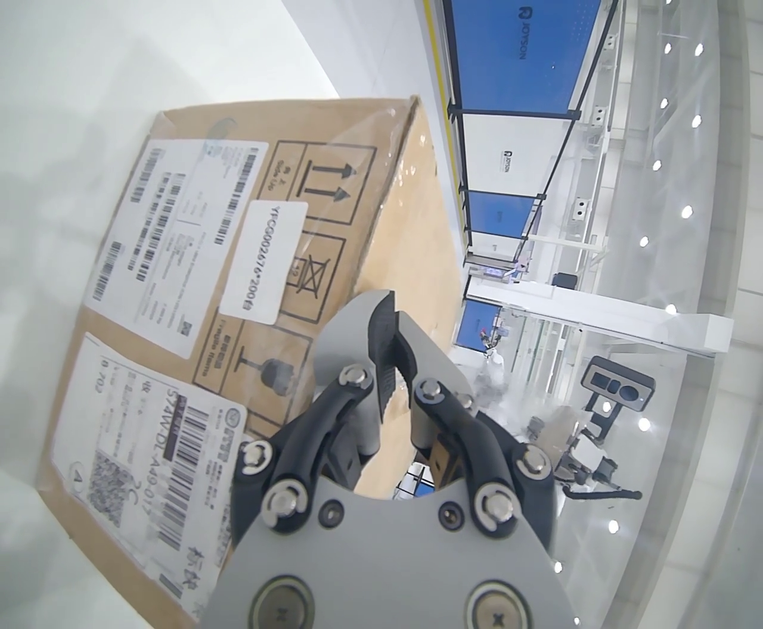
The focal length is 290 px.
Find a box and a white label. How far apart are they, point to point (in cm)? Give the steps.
Box: at (253, 217), depth: about 11.7 cm
White label: at (179, 215), depth: about 13.1 cm
Gap in the image plane: about 4.4 cm
Depth gap = 13.1 - 11.7 = 1.4 cm
Distance = sqrt(gap in the image plane^2 + depth gap^2) = sqrt(4.4^2 + 1.4^2) = 4.6 cm
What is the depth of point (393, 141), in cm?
10.5
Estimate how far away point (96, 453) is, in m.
0.118
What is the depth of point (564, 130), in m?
2.442
